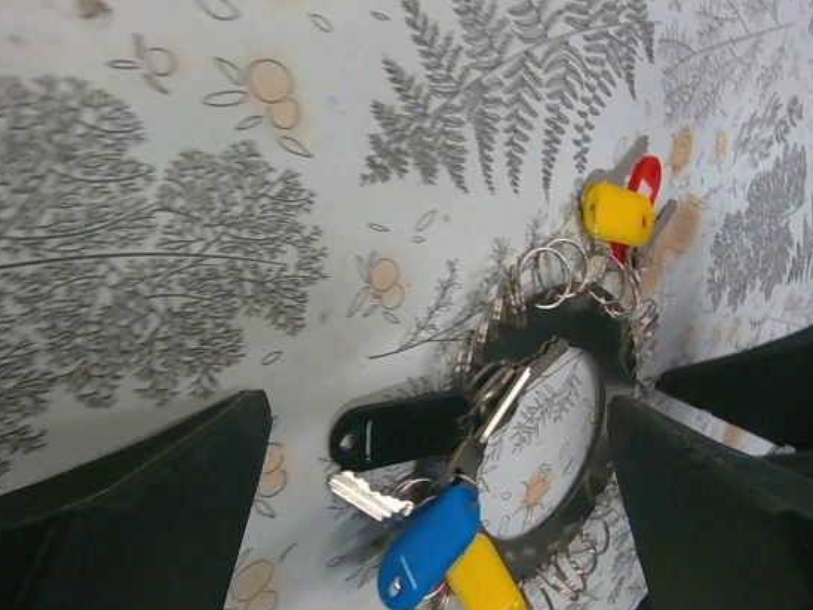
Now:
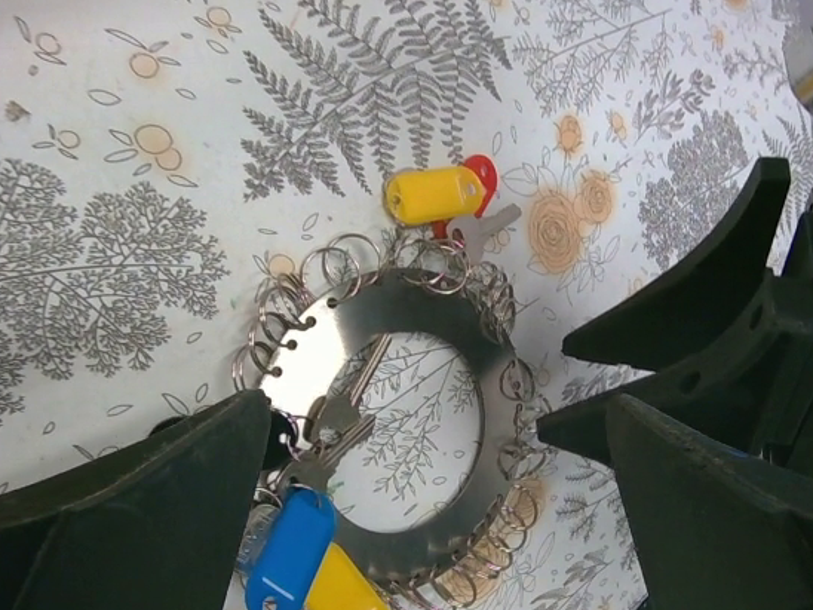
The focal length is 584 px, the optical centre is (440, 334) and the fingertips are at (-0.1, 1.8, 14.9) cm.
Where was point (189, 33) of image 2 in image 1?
out of view
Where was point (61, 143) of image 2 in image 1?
[150, 66]
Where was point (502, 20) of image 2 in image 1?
out of view
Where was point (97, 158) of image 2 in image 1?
[194, 96]
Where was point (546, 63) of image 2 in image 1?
[683, 62]
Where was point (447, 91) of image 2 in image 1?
[591, 77]
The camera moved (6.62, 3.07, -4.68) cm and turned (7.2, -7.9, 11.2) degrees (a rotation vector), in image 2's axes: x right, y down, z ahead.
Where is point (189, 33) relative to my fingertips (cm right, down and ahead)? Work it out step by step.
Same point in image 1: out of view, so can't triangulate
Depth ~ 19.9 cm
Right of the camera ~ -8.7 cm
Down from the camera ~ -10.4 cm
Offset = (right, down, depth) - fingertips = (-8.7, -10.4, 19.9) - (-0.1, 1.8, 14.9) = (-8.6, -12.2, 5.0) cm
Between the fingers? no
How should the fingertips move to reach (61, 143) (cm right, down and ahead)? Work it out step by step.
Same point in image 1: (150, 66)
Lens distortion: small
With the camera's turn undone = (150, 66) rotated by (-7.2, 7.9, -11.2) degrees = (219, 210)
Shift in x = 219 - 61 = 158 px
Pixels from centre = 219 - 440 = -221 px
Depth = (focal length * move right - pixels from centre * move ahead) / shift = (584 * 6.62 - (-221) * (-4.68)) / 158 = (3866.08 - 1034.28) / 158 = 2831.8 / 158 = 17.9 cm
Right of the camera ~ -11.8 cm
Down from the camera ~ -6.0 cm
Offset = (right, down, depth) - fingertips = (-11.8, -6.0, 17.9) - (-0.1, 1.8, 14.9) = (-11.7, -7.8, 3.0) cm
Between the fingers? no
